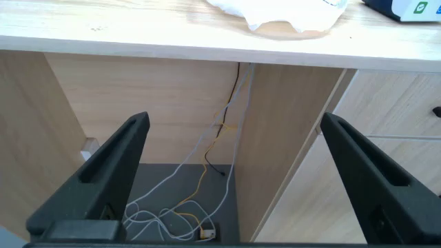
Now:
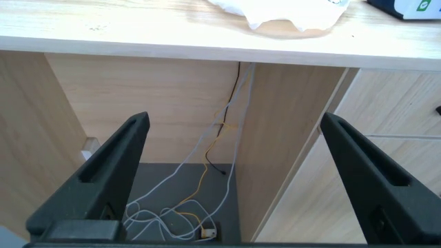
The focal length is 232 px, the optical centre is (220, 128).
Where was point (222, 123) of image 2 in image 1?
[221, 124]
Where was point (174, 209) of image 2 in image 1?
[173, 210]
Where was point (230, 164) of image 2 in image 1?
[229, 165]
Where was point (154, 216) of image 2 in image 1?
[153, 217]
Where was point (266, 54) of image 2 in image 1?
[265, 54]
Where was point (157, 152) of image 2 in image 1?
[156, 153]
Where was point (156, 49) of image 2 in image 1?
[157, 50]
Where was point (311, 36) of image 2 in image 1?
[309, 37]
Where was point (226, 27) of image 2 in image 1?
[225, 28]
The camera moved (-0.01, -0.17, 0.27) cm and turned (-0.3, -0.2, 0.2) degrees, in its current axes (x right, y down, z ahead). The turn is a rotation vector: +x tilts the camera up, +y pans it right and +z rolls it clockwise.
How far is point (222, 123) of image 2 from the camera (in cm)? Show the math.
Same point in image 1: (221, 124)
Lens distortion: small
Corrected for the turn = (221, 124) rotated by (0.3, 0.2, -0.2) degrees = (222, 123)
Shift in x = 222 - 222 = 0 px, too small to triangulate
Estimated depth: about 102.7 cm
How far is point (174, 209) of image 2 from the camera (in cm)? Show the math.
Same point in image 1: (173, 210)
Lens distortion: small
Corrected for the turn = (173, 210) rotated by (0.3, 0.2, -0.2) degrees = (174, 209)
Shift in x = 174 - 174 = 0 px, too small to triangulate
Estimated depth: about 107.6 cm
